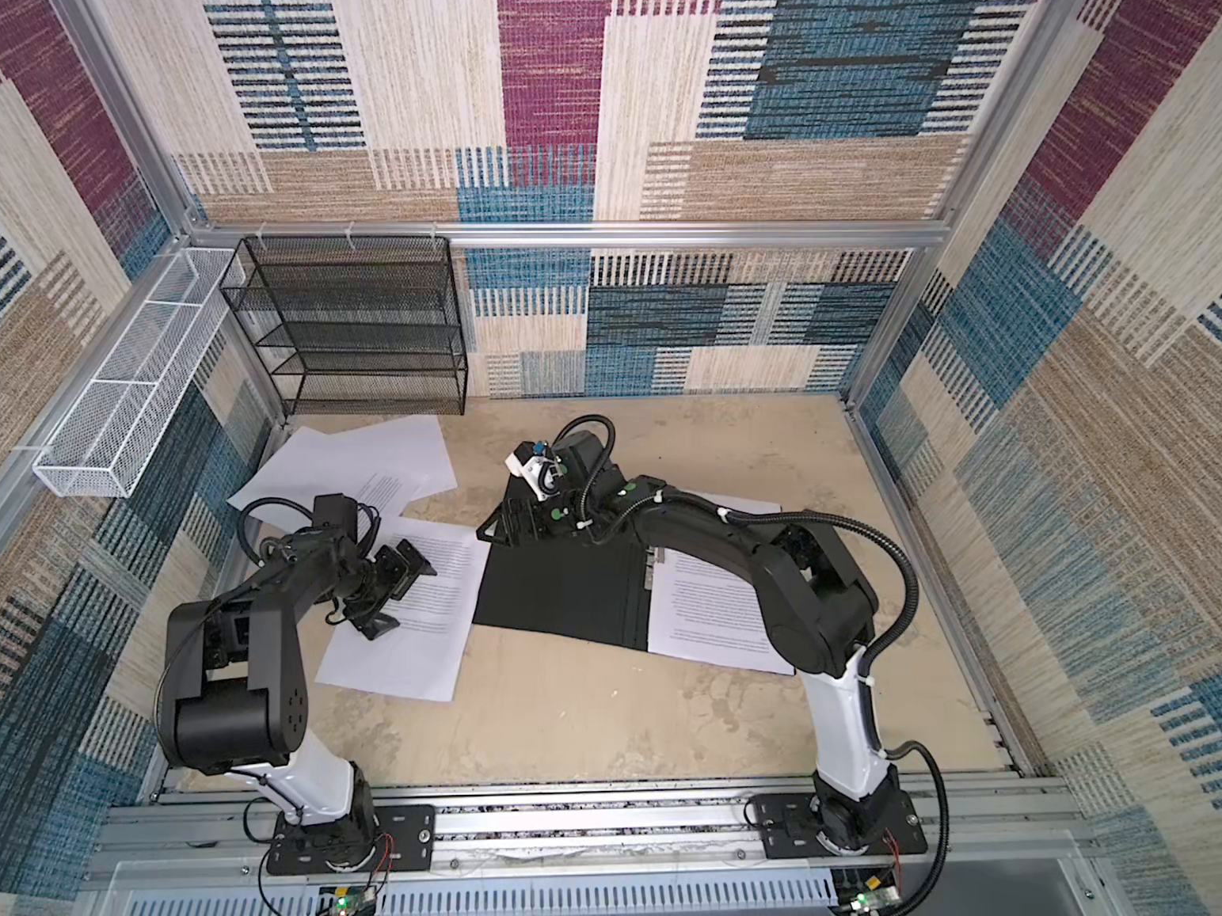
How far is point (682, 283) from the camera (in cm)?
107.6
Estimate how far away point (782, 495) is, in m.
1.087
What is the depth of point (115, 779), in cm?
78.9
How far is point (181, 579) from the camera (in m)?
0.937
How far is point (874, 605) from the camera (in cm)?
56.9
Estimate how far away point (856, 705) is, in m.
0.590
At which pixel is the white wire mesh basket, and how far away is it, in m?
(105, 446), 0.715 m
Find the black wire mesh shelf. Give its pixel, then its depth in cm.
(338, 325), 112.1 cm
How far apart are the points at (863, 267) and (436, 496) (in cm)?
85.6
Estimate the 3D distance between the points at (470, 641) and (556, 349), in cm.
58.2
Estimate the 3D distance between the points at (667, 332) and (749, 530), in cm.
64.4
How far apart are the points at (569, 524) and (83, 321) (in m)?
0.669
